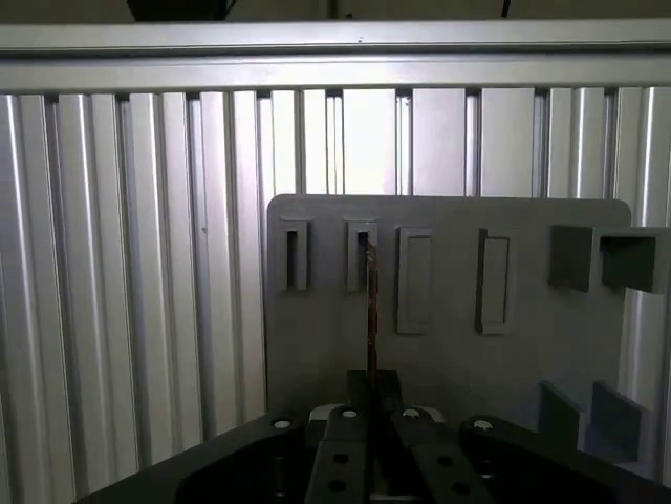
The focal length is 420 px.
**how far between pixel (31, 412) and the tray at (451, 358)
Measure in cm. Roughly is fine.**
25 centimeters

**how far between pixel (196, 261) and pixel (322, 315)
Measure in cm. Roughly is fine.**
8 centimeters

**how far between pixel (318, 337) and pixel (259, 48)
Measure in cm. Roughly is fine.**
16 centimeters

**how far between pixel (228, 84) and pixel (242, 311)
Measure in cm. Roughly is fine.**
13 centimeters

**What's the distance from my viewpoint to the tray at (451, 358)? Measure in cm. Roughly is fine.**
24 centimeters

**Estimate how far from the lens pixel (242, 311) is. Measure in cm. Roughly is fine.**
24 centimeters

